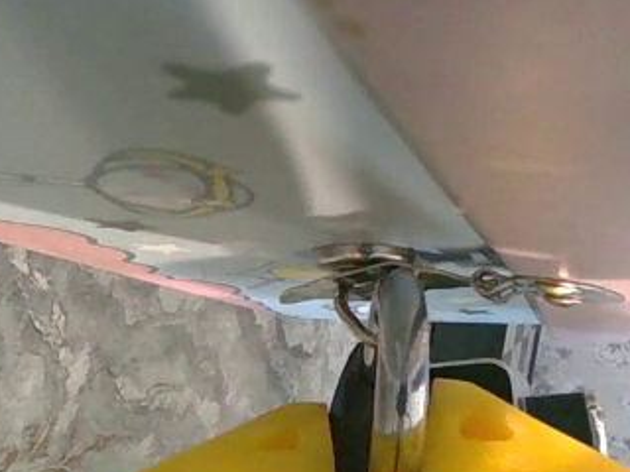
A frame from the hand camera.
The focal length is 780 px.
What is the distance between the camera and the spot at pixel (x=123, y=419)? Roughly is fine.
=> roughly 17 centimetres
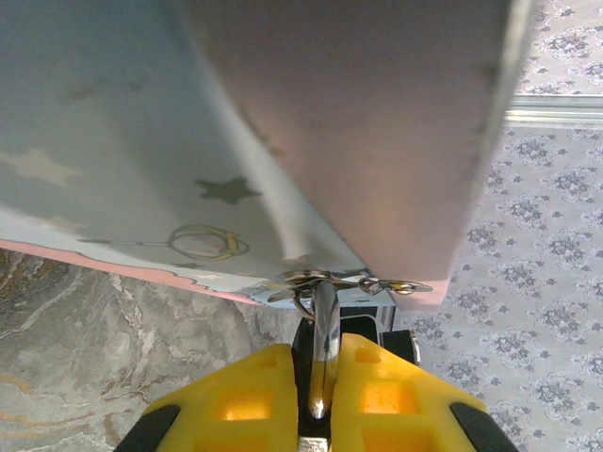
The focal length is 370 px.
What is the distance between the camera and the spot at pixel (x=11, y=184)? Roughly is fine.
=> roughly 6 centimetres
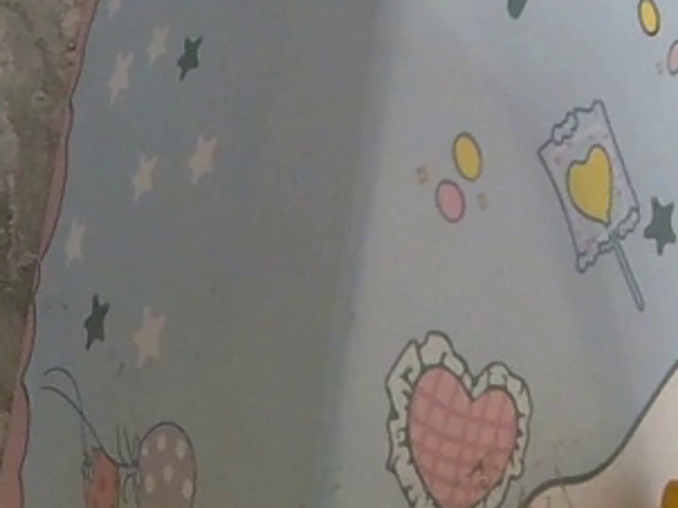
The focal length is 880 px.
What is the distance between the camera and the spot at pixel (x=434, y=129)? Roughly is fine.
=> roughly 7 centimetres
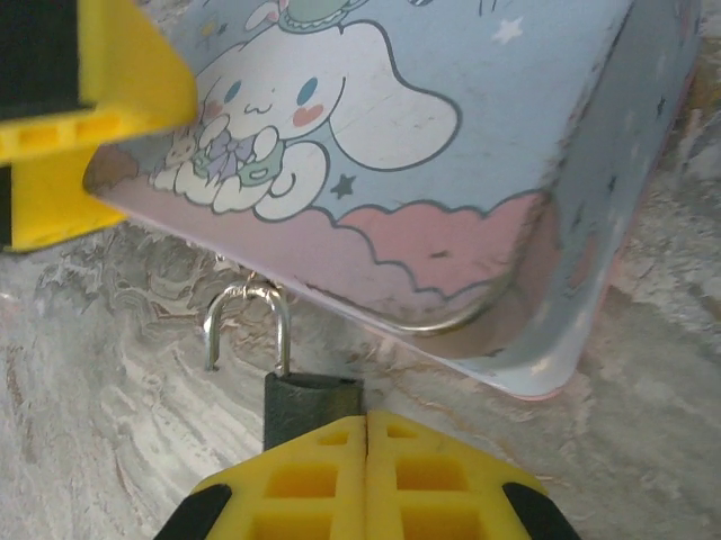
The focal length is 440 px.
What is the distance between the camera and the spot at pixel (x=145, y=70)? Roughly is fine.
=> roughly 11 centimetres
